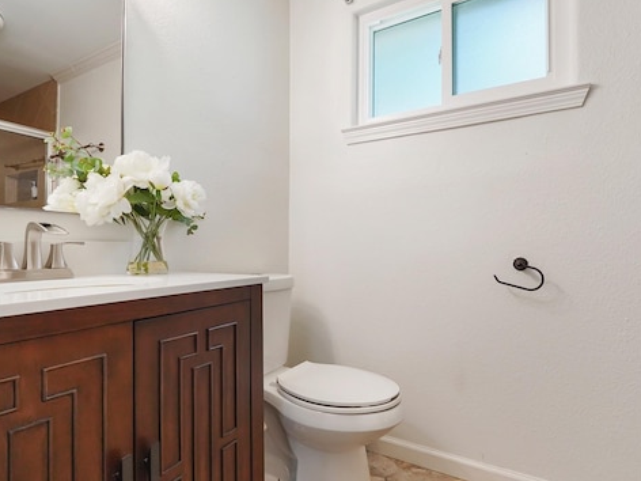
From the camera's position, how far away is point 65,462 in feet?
2.08

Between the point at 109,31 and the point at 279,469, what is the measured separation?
1711 millimetres

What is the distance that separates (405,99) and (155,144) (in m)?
1.15

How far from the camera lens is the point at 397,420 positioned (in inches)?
47.8

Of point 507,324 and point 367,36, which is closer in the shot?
point 507,324

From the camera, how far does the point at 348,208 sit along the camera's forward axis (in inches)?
73.6

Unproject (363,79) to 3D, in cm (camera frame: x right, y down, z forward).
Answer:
(23, -81, 193)

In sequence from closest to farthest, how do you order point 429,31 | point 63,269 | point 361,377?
point 63,269 < point 361,377 < point 429,31

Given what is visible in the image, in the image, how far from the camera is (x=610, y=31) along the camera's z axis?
1.31 m

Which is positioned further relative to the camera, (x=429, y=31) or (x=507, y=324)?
(x=429, y=31)

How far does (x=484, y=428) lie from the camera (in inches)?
58.4

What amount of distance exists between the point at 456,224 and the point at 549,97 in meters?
0.58

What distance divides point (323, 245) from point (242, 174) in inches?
21.0

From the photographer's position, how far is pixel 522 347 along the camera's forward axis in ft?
4.66

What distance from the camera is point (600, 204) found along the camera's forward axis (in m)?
1.30

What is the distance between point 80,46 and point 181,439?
4.04 feet

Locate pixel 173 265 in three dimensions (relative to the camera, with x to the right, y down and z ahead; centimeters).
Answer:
(-56, 10, 146)

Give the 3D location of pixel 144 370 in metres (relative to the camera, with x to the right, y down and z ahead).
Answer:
(-0.36, 0.27, 0.76)

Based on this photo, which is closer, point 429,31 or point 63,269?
point 63,269

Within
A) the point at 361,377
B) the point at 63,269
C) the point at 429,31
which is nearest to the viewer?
the point at 63,269

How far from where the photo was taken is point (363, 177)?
1.83 meters

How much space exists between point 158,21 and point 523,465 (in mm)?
2228

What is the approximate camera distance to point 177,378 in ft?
2.70
